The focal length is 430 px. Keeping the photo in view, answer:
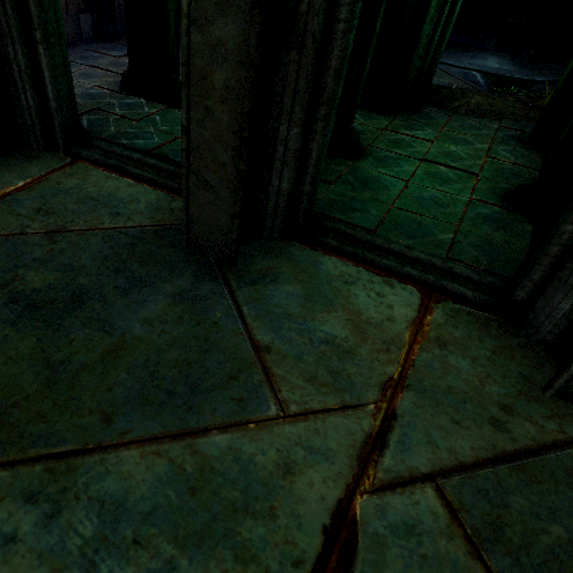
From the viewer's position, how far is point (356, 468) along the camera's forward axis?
2.63m

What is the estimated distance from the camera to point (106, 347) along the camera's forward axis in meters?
3.01

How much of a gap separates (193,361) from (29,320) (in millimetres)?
1327

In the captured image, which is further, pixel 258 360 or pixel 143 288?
pixel 143 288

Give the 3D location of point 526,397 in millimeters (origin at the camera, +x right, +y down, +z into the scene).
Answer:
(1721, 834, 3341)

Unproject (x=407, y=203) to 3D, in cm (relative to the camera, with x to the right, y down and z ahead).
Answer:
(147, -100, 587)

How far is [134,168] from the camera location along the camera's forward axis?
511 cm

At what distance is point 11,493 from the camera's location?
2.10 meters

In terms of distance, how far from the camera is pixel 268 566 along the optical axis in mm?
2090

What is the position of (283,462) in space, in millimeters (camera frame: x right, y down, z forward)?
(-25, 1086, 2563)

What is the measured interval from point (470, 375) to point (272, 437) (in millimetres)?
1665

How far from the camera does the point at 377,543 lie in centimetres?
230

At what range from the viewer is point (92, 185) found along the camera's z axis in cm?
474

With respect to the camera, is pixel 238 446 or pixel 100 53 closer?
pixel 238 446

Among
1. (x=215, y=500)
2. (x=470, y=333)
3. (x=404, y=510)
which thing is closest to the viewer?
(x=215, y=500)

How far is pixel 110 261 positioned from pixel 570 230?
365cm

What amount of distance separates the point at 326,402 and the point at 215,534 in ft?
3.85

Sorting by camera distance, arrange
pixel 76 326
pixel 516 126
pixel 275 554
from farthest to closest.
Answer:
1. pixel 516 126
2. pixel 76 326
3. pixel 275 554

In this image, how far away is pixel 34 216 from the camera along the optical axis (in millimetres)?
4121

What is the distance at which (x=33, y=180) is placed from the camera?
4.64m

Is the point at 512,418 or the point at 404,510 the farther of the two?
the point at 512,418

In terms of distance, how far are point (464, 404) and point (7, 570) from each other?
299 cm

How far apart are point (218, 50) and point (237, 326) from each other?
192 cm
